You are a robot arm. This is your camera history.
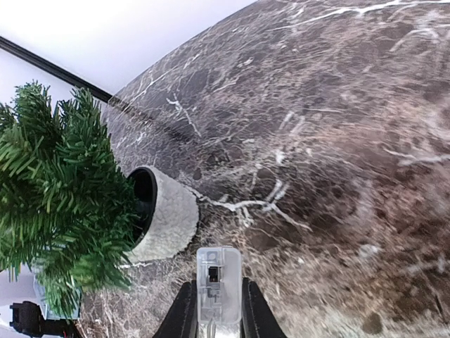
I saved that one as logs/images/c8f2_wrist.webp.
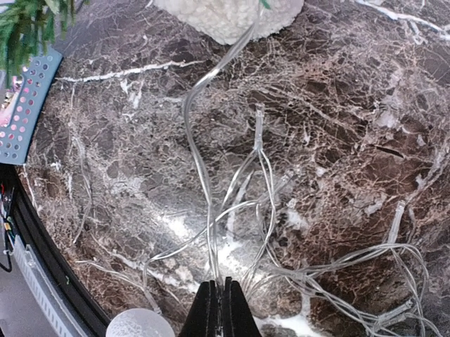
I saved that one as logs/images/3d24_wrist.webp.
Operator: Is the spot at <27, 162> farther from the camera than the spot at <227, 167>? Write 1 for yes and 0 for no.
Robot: 1
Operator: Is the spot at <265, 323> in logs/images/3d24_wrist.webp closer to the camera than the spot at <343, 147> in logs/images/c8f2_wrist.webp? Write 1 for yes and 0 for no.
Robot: 1
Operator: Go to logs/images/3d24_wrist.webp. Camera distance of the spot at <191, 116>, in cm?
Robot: 17.1 cm.
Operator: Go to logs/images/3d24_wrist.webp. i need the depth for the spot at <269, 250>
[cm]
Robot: 13.4 cm.
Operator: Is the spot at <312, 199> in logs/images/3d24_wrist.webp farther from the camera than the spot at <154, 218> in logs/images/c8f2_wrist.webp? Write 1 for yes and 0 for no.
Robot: 0
